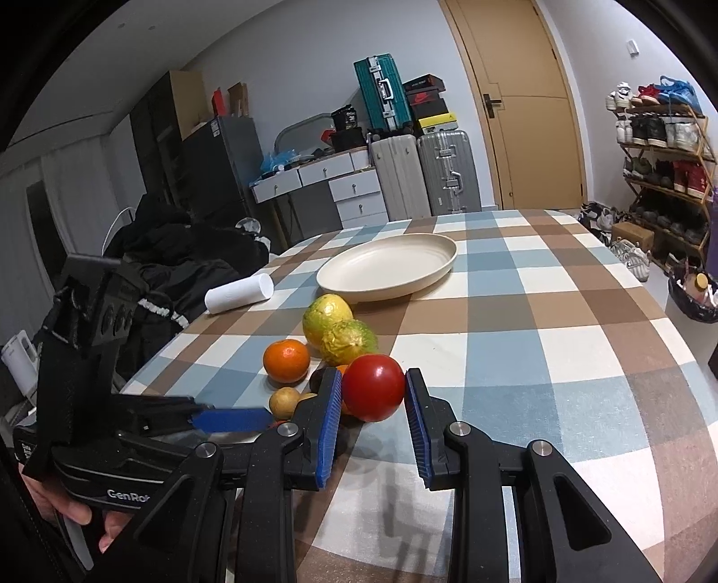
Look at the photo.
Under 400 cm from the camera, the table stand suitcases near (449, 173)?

yes

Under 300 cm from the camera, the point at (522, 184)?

yes

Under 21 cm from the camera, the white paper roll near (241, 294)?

no

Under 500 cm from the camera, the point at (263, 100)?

yes

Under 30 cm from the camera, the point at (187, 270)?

no

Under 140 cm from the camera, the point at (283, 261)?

yes

